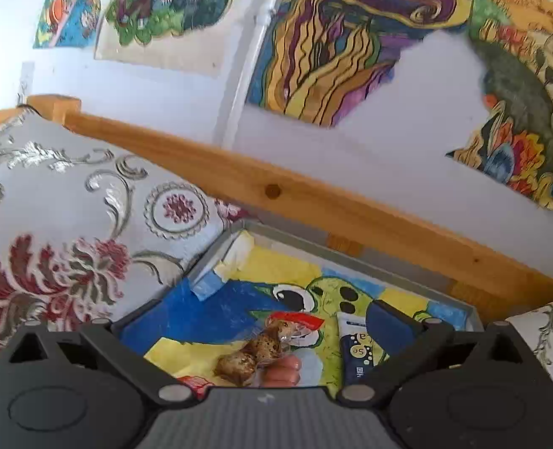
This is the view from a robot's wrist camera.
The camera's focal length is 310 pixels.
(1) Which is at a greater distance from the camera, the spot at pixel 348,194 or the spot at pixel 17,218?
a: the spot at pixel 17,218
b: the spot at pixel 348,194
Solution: b
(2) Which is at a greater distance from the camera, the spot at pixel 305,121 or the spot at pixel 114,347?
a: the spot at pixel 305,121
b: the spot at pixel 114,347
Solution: a
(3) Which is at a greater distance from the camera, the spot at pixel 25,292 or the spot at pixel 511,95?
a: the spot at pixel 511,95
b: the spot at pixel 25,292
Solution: a
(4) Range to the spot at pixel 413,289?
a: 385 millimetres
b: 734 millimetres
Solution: a
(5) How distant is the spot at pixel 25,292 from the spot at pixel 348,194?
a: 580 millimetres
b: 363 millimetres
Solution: b
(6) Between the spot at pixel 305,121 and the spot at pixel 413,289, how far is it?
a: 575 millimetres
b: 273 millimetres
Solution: b
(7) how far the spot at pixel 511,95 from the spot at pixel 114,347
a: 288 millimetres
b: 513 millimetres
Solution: b
